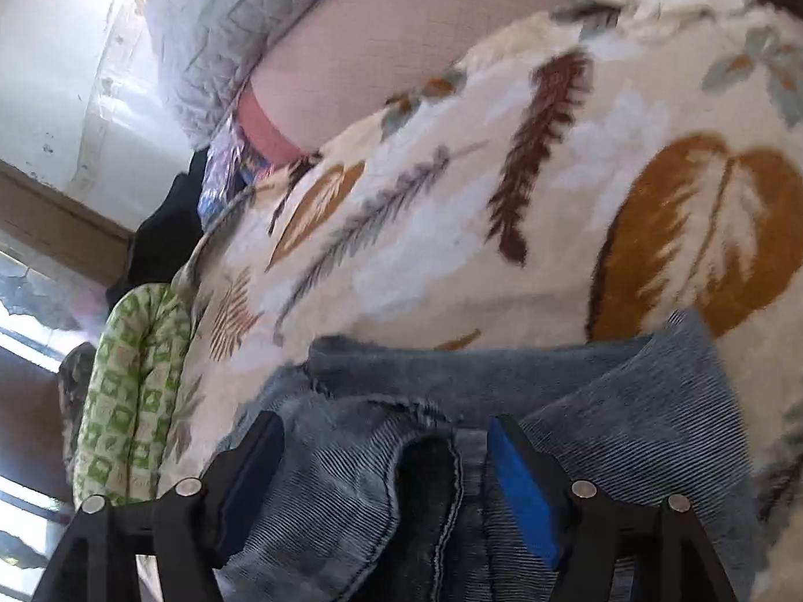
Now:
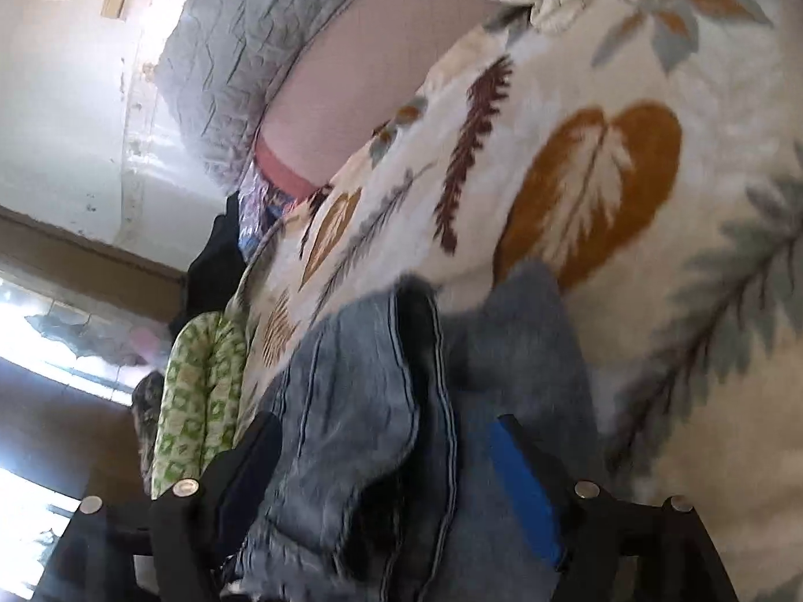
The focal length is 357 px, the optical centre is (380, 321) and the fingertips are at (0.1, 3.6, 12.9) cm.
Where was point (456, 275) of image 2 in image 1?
[529, 294]
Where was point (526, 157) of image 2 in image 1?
[628, 164]
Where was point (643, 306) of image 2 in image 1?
[779, 381]
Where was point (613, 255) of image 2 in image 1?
[749, 315]
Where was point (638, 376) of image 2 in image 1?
[770, 461]
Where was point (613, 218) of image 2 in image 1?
[749, 270]
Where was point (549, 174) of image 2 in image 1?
[665, 193]
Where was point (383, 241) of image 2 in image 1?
[401, 227]
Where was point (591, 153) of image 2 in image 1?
[717, 185]
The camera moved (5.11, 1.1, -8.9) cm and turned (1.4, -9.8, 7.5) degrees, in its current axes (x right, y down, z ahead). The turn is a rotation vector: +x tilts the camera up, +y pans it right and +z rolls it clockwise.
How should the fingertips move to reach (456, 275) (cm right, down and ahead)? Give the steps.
Match in image 1: (529, 294)
Lens distortion: small
With the camera's turn undone = (529, 294) rotated by (-1.4, 9.8, -7.5) degrees = (602, 276)
Shift in x = 602 − 456 = 146 px
Pixels from centre = 602 − 380 = 222 px
Depth = (focal length × move right − pixels from centre × move ahead) / shift = (357 × 5.11 − 222 × (-8.9)) / 146 = (1824.27 − (-1975.8)) / 146 = 3800.07 / 146 = 26.0 cm
Right of the camera = (x − centre x) × depth / focal length = (456 − 380) × 26.0 / 357 = 5.5 cm
Down from the camera = (y − centre y) × depth / focal length = (275 − 321) × 26.0 / 357 = -3.4 cm
From the fingertips = (right, down, depth) − fingertips = (5.5, -3.4, 26.0) − (0.1, 3.6, 12.9) = (5.4, -7.0, 13.1) cm
Between the fingers? no
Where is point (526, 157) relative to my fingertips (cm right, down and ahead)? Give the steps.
Match in image 1: (628, 164)
Lens distortion: too large to triangulate
Depth ≈ 21.8 cm
Right of the camera ≈ 10.3 cm
Down from the camera ≈ -11.6 cm
From the fingertips = (right, down, depth) − fingertips = (10.3, -11.6, 21.8) − (0.1, 3.6, 12.9) = (10.2, -15.2, 8.9) cm
Between the fingers? no
